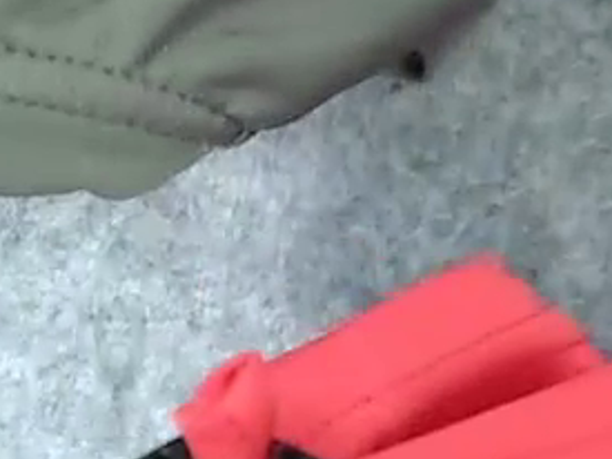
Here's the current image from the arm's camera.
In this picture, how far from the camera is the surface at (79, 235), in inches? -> 6.6 inches
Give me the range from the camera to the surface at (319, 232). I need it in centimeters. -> 17.0 centimeters
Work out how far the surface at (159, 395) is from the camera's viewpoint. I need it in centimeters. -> 17.4 centimeters
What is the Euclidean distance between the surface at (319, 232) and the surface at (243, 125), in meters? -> 0.024 meters
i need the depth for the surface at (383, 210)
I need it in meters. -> 0.169 meters
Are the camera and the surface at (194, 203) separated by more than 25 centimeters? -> No
